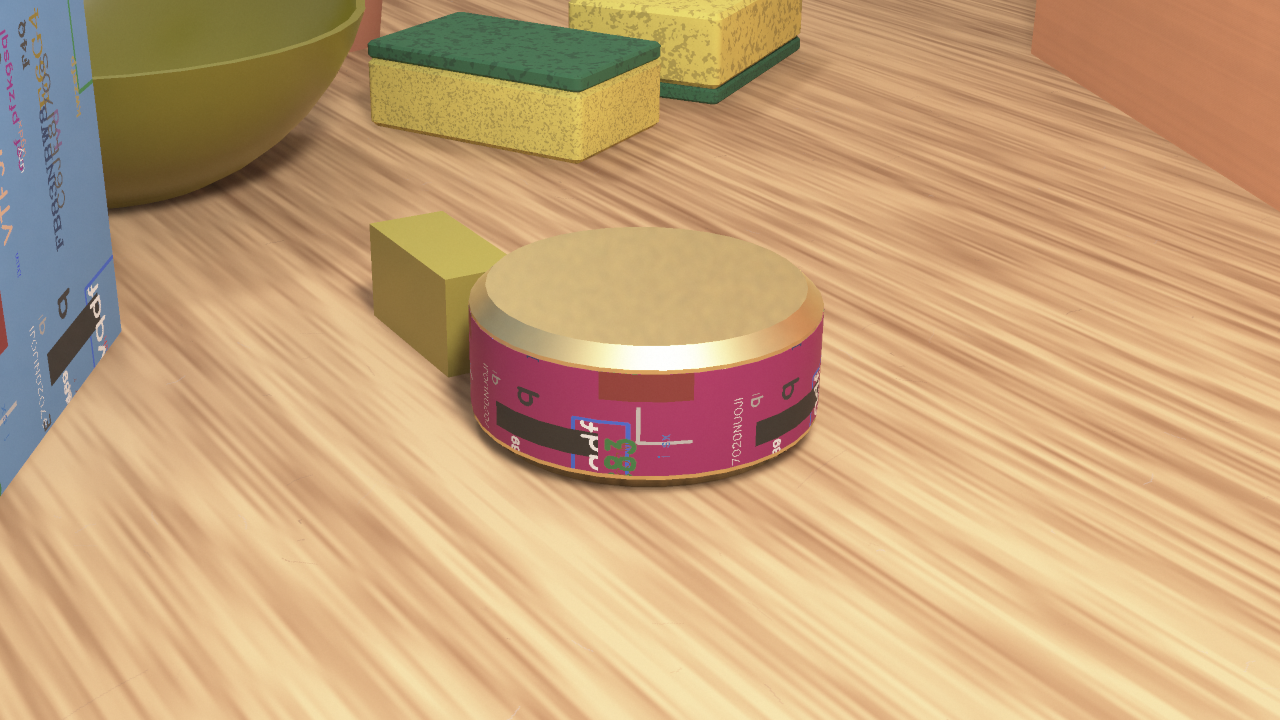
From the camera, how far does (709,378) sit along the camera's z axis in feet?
1.252

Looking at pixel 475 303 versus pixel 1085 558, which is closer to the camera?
pixel 1085 558

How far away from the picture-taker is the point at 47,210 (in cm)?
41.0

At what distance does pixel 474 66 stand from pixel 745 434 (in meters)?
0.268

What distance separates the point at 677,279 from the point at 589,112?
204mm

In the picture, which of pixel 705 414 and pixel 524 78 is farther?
pixel 524 78

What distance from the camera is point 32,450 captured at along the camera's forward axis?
1.325ft

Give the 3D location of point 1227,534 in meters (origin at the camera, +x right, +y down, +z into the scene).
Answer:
(0.128, 0.038, 0.379)

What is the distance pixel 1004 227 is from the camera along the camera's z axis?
0.559m

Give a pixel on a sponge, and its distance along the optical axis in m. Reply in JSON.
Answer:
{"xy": [515, 85], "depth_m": 0.612}

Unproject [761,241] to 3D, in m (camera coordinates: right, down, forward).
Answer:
(0.038, -0.037, 0.543)

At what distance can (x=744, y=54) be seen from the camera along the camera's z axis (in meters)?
0.701

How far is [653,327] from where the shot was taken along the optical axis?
39.0 cm

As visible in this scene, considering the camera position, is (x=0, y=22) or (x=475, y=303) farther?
(x=475, y=303)

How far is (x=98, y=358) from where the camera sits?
17.73 inches

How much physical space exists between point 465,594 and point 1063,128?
0.391 m

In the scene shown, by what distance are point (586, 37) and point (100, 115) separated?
0.204 meters

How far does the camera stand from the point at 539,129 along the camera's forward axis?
24.11 inches
